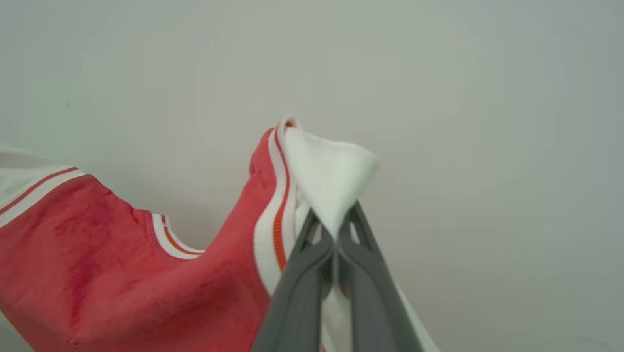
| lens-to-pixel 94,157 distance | 13.8 in |
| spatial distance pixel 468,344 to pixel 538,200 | 6.7 in |
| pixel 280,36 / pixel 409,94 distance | 4.3 in |
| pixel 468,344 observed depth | 12.2 in |
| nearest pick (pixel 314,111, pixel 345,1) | pixel 345,1 |
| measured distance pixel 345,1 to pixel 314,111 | 3.2 in |
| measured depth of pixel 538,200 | 9.4 in |
